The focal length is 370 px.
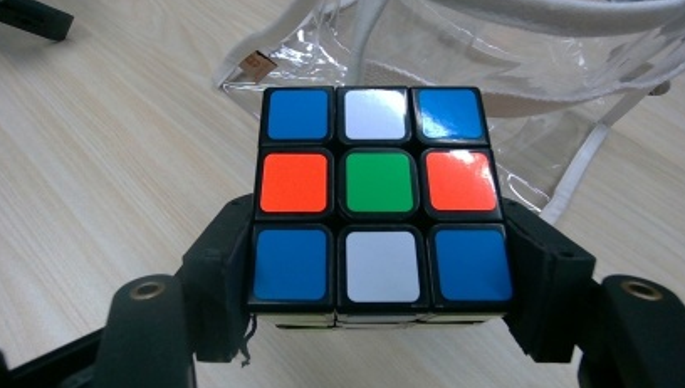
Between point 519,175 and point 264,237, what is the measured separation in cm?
24.0

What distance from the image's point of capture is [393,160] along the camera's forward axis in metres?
0.074

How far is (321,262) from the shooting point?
0.067 m

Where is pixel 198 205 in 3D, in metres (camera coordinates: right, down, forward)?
(-0.091, 0.007, 0.230)

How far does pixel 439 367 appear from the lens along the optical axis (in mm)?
198

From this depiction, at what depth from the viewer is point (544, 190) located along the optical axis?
25.8 cm

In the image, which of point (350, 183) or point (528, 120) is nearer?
point (350, 183)

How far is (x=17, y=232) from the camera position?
0.694 ft

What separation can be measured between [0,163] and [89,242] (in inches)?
3.48

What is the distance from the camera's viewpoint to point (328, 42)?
313 millimetres

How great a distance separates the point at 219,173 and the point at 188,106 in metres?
0.065

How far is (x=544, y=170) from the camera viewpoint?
10.48 inches

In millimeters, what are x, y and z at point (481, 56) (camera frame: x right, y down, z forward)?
(124, -123, 326)

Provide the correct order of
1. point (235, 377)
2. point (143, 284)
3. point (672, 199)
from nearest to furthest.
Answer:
point (143, 284) < point (235, 377) < point (672, 199)

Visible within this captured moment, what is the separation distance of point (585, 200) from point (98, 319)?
31.6 centimetres

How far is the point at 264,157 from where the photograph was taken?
7.6cm

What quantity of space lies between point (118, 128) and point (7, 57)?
11.8cm

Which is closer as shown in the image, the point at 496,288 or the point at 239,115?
the point at 496,288

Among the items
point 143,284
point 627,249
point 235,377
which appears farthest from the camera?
point 627,249

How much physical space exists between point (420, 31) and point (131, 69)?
0.252 meters

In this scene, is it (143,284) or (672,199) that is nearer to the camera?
(143,284)

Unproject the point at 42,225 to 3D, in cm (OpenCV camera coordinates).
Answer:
(-17.9, 1.9, 21.5)

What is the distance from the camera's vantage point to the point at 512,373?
19.9cm
